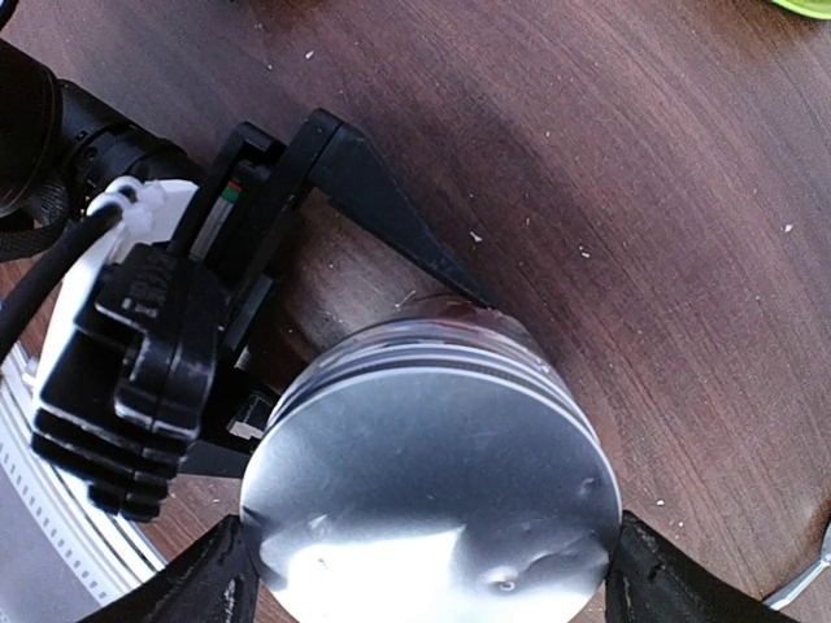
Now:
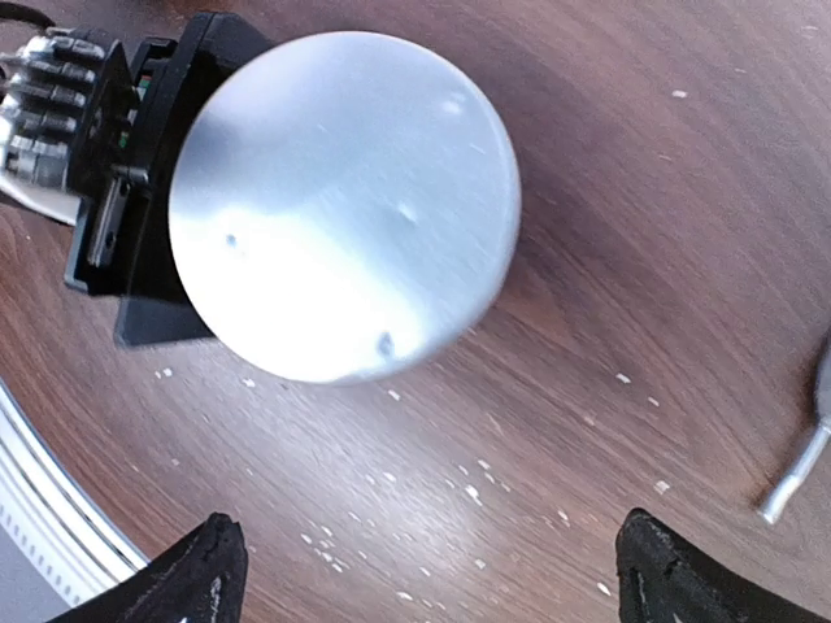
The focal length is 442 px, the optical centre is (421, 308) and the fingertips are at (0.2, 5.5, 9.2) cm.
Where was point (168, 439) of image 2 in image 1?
[213, 483]
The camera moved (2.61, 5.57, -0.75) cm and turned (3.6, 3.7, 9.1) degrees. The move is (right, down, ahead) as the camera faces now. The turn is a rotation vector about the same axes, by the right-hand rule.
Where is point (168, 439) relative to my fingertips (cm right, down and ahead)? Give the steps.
In image 1: (213, 483)
Lens distortion: too large to triangulate
Depth by eye ≈ 20.8 cm
Right of the camera ≈ -14.0 cm
Down from the camera ≈ 7.2 cm
Offset = (right, down, depth) − fingertips = (-14.0, 7.2, 20.8) − (0.2, 5.5, 9.2) = (-14.2, 1.7, 11.6) cm
Would the fingertips close on that exact spot? no
